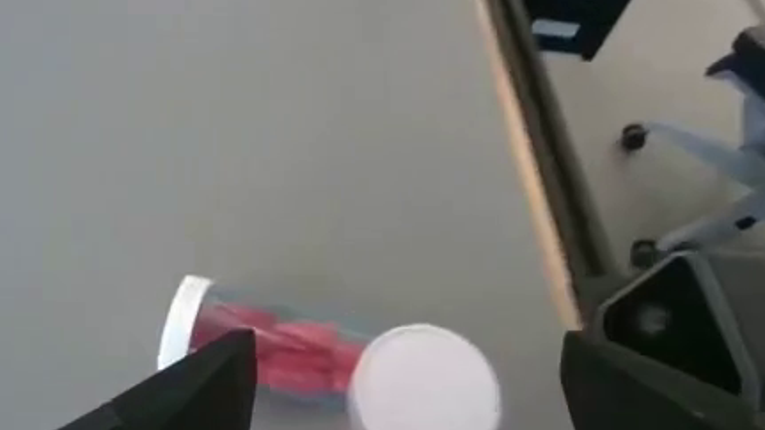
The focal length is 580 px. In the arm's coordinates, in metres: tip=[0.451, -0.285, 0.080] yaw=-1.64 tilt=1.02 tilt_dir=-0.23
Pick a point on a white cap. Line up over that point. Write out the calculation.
White cap: pixel (419, 406)
Where the gripper would land: (413, 354)
Offset right in the picture ≈ 0.000 m
Offset up in the picture ≈ -0.012 m
Picture right, in the arm's axes = (cos(yaw), sin(yaw)) = (cos(-1.64), sin(-1.64)) = (-0.069, -0.998)
Picture up, in the arm's axes = (-sin(yaw), cos(yaw)) = (0.998, -0.069)
Move = offset right × picture right + offset up × picture up = 0.000 × (-0.069, -0.998) + (-0.012) × (0.998, -0.069) = (-0.012, 0.001) m
Goal = tip + move = (0.451, -0.285) + (-0.012, 0.001) = (0.439, -0.284) m
Length of the move = √((-0.012)² + 0.001²) = 0.012 m
Already lined up (within 0.02 m)? 0.012 < 0.02, so yes
